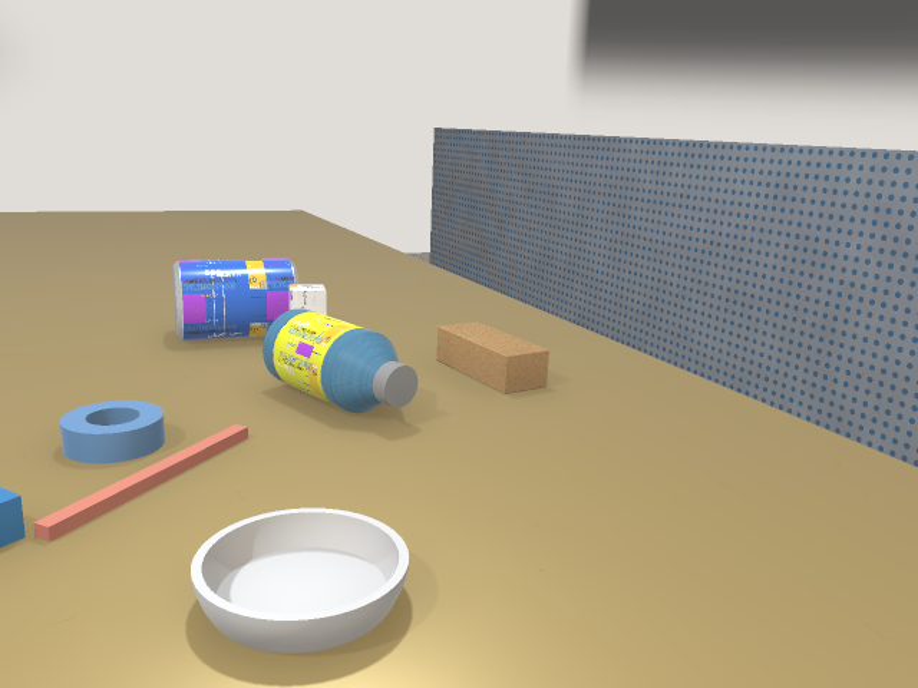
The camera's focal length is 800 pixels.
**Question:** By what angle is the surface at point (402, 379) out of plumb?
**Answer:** 0 degrees

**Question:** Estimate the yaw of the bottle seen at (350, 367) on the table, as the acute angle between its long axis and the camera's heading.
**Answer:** 45 degrees

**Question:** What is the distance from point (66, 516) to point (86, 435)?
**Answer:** 0.086m

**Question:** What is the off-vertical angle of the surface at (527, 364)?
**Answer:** 0 degrees

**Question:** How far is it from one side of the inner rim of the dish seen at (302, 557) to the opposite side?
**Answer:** 0.084m

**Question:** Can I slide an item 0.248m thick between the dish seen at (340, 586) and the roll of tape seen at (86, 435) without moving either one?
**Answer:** no

